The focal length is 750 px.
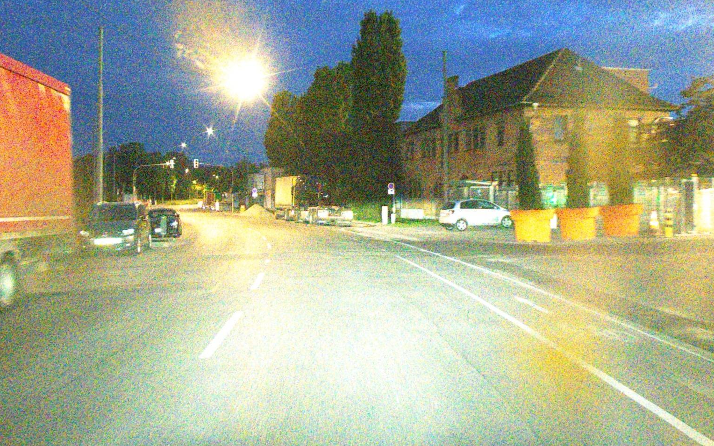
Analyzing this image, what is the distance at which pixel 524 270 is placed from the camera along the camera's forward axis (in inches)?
687

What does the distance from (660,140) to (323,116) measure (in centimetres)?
3906

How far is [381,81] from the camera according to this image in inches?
2565

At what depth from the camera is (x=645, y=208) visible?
33.6 m

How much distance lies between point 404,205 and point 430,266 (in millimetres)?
45573

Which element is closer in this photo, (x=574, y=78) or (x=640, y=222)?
(x=640, y=222)

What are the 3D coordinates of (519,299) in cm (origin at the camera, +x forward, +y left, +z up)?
(1244, -268, -119)

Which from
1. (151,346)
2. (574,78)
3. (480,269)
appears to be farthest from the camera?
(574,78)

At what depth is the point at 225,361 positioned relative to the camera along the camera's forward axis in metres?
7.32

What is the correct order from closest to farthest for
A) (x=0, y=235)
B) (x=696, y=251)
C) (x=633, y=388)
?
(x=633, y=388), (x=0, y=235), (x=696, y=251)

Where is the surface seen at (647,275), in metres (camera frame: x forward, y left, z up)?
(15.51, -5.99, -1.03)

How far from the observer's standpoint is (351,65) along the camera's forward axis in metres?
76.2

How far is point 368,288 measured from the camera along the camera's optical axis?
13.5 m

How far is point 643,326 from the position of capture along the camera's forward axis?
31.7 feet

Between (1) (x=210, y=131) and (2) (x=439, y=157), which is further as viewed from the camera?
(1) (x=210, y=131)

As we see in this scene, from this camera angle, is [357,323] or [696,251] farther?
[696,251]

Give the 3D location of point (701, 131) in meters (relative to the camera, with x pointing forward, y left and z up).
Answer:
(40.05, -18.41, 4.66)

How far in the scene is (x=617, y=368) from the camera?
7.25 metres

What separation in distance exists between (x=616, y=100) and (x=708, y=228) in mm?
16674

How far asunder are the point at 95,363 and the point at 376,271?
415 inches

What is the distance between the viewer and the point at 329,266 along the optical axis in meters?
18.6

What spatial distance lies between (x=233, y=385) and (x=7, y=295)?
622 centimetres

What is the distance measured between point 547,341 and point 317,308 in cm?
361
